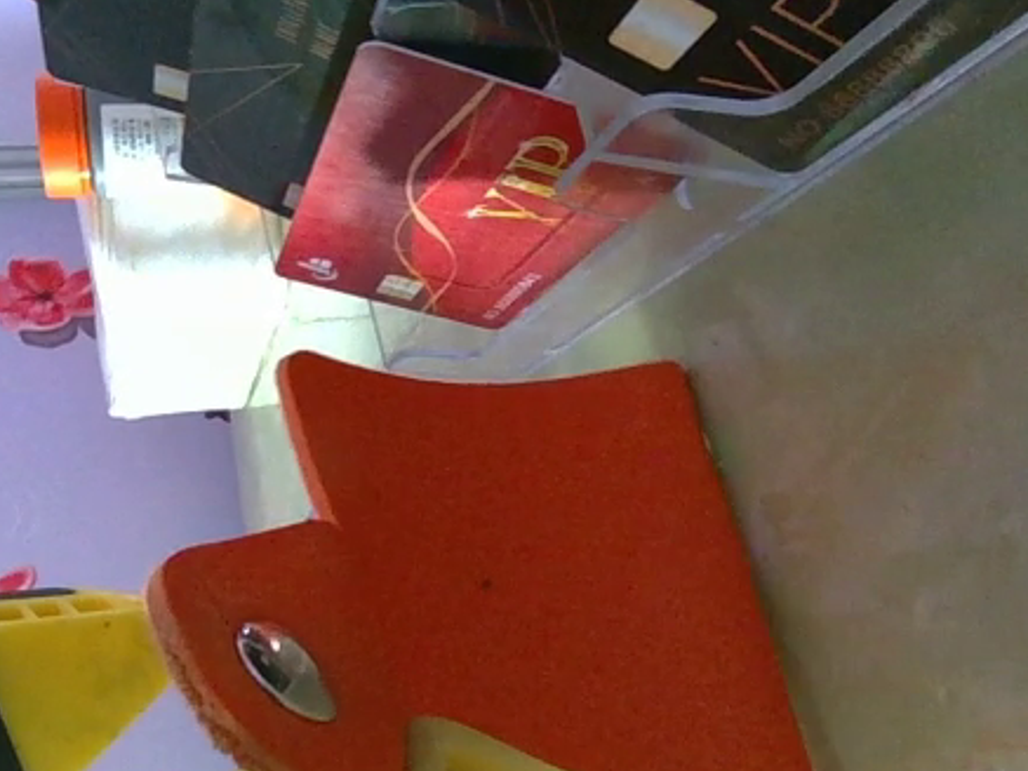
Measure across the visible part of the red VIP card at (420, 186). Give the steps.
True size ≈ 5.3 cm
Endpoints: (319, 154), (596, 244)
Apparent size = √((596 − 319)² + (244 − 154)²) = 291 px
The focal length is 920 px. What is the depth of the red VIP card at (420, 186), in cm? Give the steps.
Distance = focal length × true size ÷ apparent size = 920 × 5.3 ÷ 291 = 16.8 cm
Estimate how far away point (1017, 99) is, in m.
0.093
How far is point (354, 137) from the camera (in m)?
0.146
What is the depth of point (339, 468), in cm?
11.7
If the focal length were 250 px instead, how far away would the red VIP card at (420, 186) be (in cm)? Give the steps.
Distance = focal length × true size ÷ apparent size = 250 × 5.3 ÷ 291 = 4.6 cm
